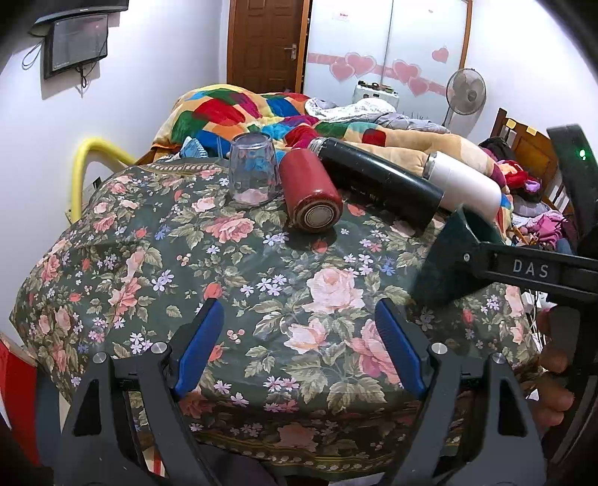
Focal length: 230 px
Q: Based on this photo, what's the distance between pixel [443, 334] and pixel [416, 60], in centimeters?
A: approx. 230.8 centimeters
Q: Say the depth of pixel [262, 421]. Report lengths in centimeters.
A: approx. 22.0 centimeters
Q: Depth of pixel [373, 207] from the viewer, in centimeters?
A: approx. 31.0 centimeters
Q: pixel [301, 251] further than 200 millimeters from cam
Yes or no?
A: yes
